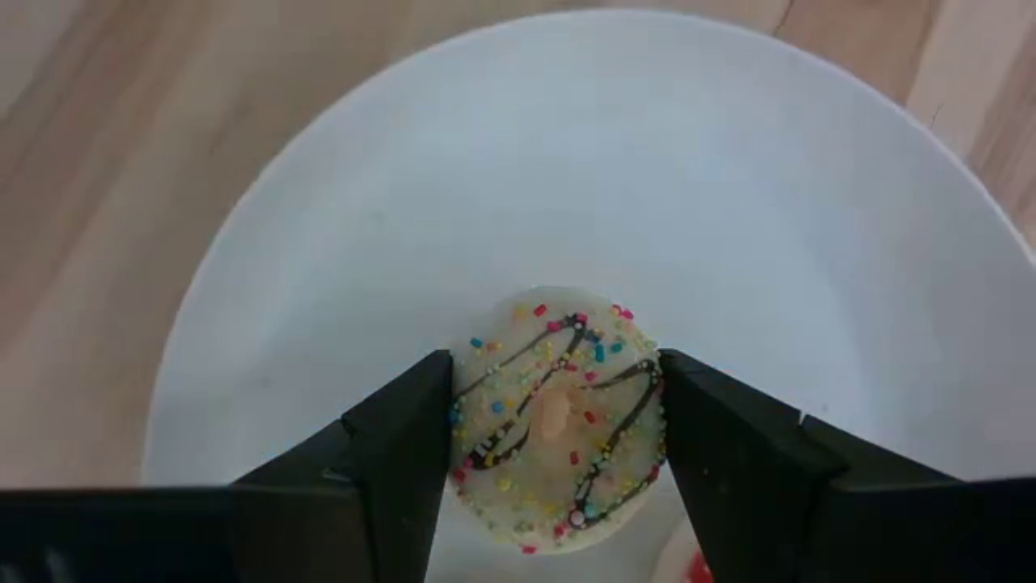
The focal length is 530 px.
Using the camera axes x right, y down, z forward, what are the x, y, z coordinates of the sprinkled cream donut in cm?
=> (0.7, 2.2, 9.3)
